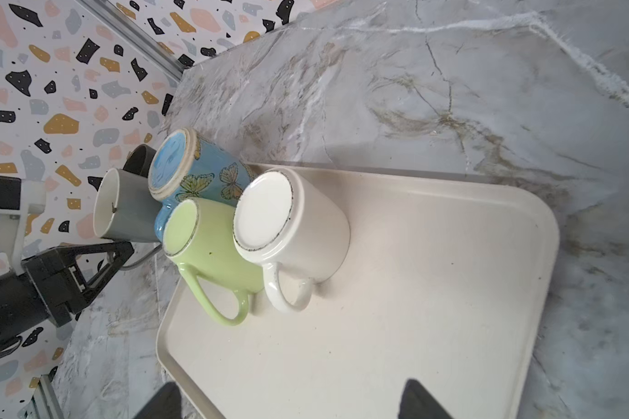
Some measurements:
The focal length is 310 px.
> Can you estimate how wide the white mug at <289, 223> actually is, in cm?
10.6 cm
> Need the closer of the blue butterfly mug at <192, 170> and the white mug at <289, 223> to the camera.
The white mug
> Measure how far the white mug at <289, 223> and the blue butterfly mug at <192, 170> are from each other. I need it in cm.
13.6 cm
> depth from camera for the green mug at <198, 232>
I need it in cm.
27.5 cm
